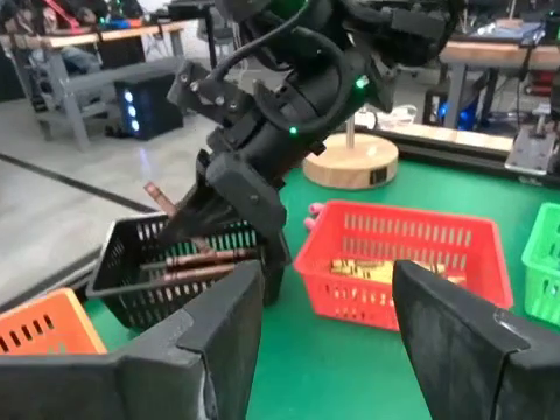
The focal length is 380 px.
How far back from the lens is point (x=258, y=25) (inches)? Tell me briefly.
The distance from the camera to point (x=258, y=25) is 10.3 in.
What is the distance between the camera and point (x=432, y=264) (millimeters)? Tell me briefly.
Relative to the camera, point (x=432, y=264) sits at a depth of 347 mm.
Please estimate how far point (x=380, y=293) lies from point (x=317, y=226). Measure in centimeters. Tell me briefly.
Going straight from point (x=380, y=293) to point (x=317, y=226) covers 8.5 cm.
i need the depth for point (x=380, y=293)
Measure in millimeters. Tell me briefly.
The range from the camera to point (x=380, y=293) is 271 mm.
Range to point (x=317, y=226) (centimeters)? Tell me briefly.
The distance from the camera to point (x=317, y=226) is 33.1 cm.
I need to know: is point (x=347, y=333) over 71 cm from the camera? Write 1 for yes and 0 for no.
0
